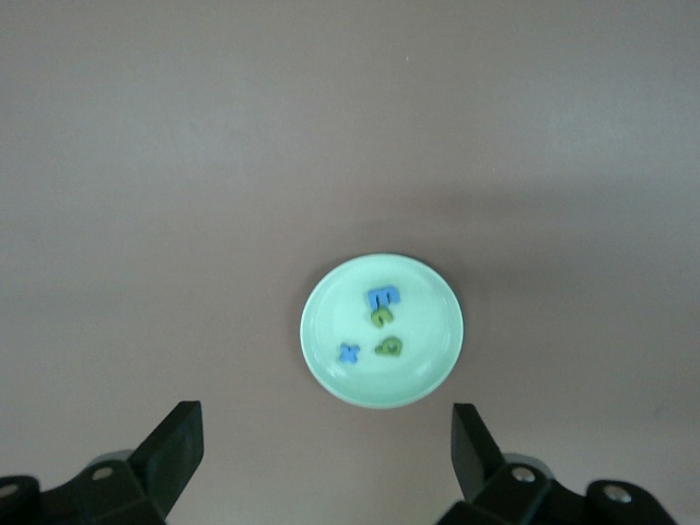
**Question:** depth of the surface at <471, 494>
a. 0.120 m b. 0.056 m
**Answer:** a.

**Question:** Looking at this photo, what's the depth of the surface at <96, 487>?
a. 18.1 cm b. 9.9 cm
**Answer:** b.

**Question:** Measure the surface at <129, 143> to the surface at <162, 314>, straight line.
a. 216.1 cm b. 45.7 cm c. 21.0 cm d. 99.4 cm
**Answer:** c.

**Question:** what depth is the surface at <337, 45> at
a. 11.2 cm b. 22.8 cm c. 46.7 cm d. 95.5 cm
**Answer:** c.

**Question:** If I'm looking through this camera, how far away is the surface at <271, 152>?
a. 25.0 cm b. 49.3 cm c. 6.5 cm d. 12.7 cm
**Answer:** b.

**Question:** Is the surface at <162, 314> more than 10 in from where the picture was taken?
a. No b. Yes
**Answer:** b.

